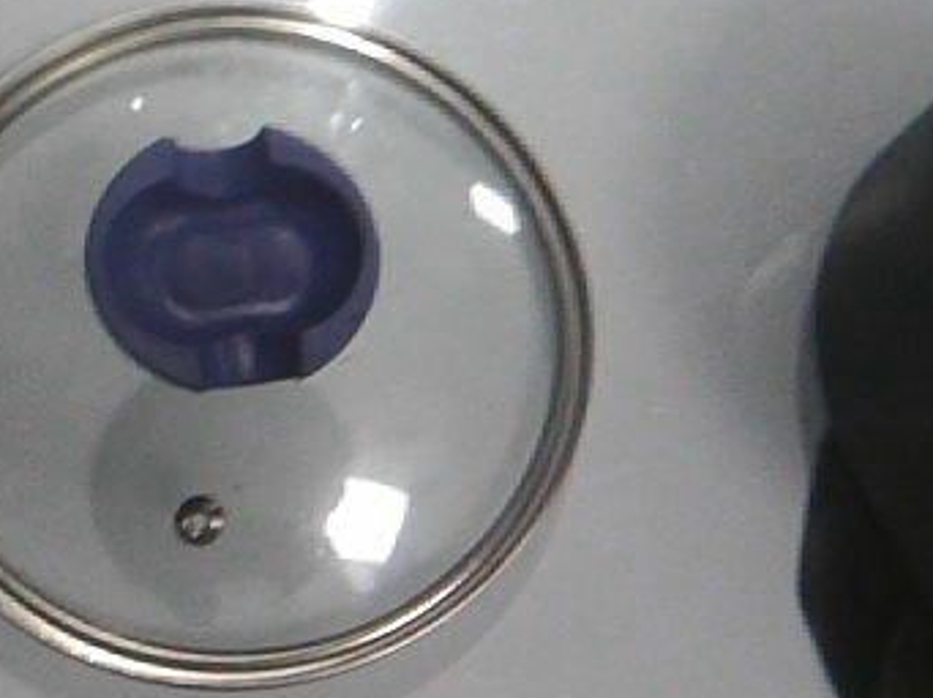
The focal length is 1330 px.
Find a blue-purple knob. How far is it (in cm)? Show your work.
Location: (230, 260)
Opposite edges: (89, 275), (376, 244)
Apparent size = √((376 − 89)² + (275 − 244)²) = 289 px
Physical size ≈ 5.9 cm
Depth = focal length × physical size ÷ apparent size = 1330 × 5.9 ÷ 289 = 27.2 cm
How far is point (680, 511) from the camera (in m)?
0.319
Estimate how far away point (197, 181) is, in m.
0.288
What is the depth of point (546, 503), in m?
0.309
